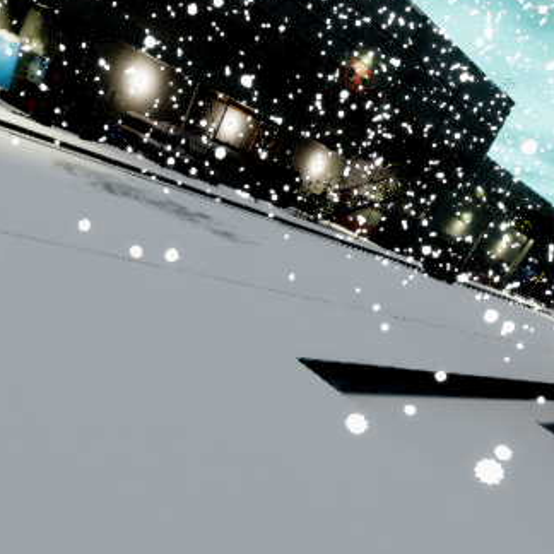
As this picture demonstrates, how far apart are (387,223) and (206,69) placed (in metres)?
14.6

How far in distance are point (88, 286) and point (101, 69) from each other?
27.0 metres

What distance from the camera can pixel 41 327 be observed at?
4.18 m

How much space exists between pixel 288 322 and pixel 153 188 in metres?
11.8

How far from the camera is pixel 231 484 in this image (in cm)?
329

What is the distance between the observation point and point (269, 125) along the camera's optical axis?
122 feet

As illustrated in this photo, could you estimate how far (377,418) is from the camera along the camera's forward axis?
7274 mm

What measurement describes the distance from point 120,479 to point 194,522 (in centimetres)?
47

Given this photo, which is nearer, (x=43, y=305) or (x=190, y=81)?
(x=43, y=305)

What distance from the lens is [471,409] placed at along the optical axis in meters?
9.92

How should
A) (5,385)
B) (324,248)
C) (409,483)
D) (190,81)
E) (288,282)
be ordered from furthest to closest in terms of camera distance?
1. (190,81)
2. (324,248)
3. (288,282)
4. (409,483)
5. (5,385)

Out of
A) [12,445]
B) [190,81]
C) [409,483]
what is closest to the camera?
[12,445]

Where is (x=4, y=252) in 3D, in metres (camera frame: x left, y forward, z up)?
(2.86, 5.46, 0.27)

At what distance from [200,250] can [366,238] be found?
29.1 m

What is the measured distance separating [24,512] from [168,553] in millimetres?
717

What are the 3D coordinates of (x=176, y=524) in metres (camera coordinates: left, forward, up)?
(0.52, 2.69, -1.30)

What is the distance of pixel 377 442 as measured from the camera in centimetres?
513

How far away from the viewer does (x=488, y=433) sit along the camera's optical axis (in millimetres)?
8956

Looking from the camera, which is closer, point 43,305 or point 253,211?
point 43,305

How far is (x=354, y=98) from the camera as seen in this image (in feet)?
125

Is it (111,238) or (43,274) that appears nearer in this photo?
(43,274)

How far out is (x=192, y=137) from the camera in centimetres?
3014

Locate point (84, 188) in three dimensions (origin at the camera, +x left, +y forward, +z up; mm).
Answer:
(4558, 12780, 2057)
